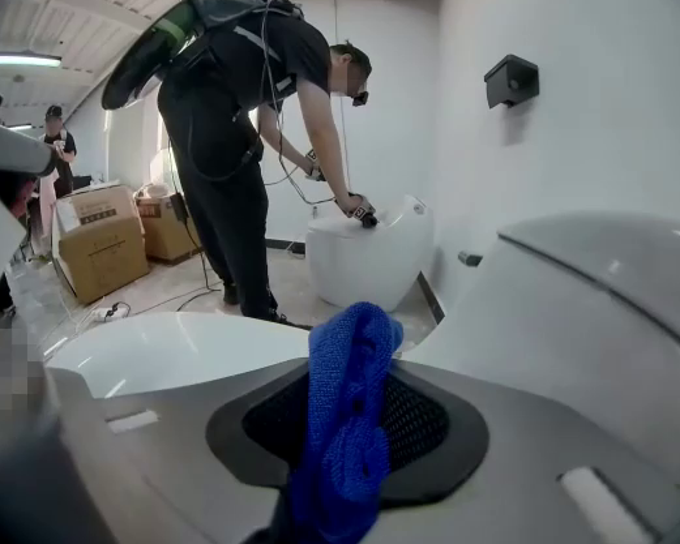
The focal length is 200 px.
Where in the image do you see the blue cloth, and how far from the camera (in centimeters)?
[347, 418], 8.2 centimeters

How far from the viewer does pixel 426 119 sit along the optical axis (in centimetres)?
116.7

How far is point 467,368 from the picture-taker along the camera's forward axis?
0.17 m

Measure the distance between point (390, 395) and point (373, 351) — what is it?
0.02 meters

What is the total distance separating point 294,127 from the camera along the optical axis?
1.43 metres

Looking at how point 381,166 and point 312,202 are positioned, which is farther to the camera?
point 312,202

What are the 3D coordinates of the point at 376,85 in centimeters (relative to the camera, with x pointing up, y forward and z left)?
(146.6, 115.1, -27.2)

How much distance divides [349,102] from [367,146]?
41.5cm

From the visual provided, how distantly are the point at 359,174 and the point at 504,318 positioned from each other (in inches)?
61.51

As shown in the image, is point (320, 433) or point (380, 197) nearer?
point (320, 433)

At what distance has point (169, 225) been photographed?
120.3cm

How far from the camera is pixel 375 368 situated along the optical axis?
0.285ft

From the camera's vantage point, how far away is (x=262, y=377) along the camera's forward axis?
0.08m

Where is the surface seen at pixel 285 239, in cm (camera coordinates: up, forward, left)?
(30.9, 184.0, 52.9)

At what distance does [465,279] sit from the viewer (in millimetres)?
759

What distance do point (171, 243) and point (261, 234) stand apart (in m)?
1.22

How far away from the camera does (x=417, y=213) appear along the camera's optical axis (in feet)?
2.62

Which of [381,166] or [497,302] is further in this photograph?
[381,166]
